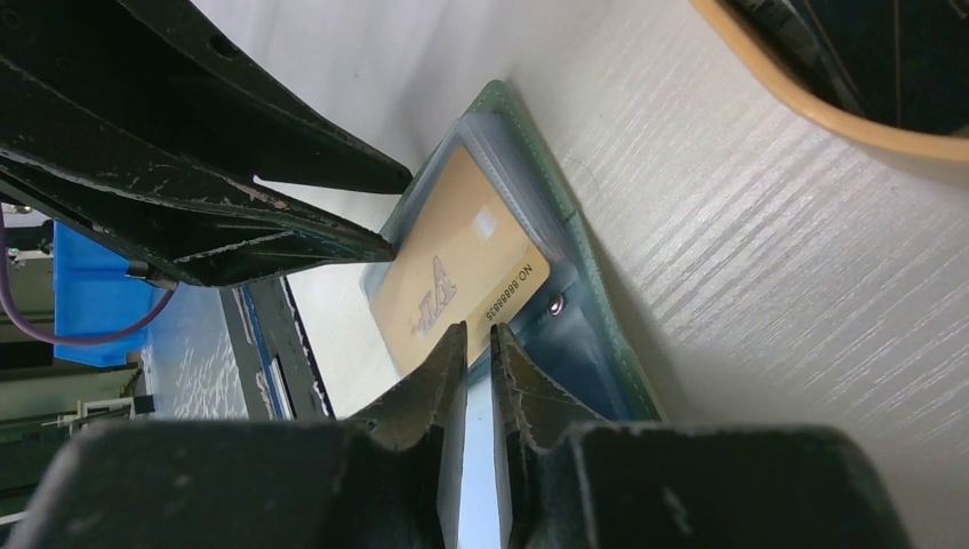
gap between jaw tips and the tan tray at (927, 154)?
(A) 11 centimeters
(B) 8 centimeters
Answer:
(A)
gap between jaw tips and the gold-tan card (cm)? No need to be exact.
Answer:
2 centimeters.
